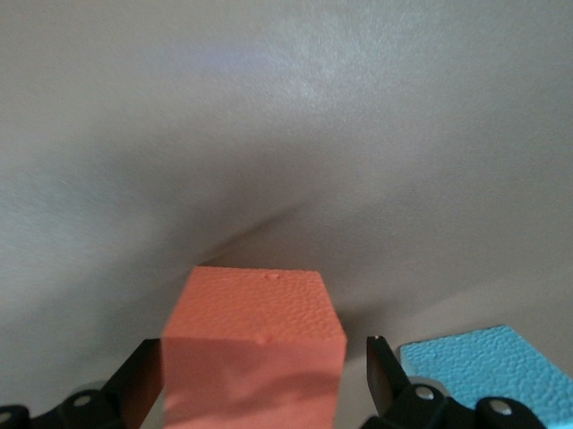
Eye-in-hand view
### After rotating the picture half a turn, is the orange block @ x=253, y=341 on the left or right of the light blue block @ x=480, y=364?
Right

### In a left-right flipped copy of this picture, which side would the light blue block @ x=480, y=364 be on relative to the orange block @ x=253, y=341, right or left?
Left

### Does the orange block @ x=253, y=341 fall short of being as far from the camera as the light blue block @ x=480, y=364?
Yes

